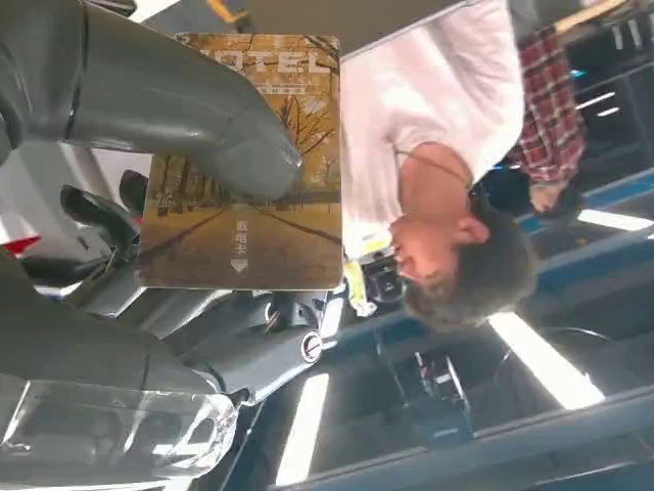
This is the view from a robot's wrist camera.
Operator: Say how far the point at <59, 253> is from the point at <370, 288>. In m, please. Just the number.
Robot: 1.25
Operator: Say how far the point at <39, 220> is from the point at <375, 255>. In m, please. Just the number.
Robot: 1.31
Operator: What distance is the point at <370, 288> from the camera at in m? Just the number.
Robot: 2.00
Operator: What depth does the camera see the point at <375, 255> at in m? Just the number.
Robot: 1.98
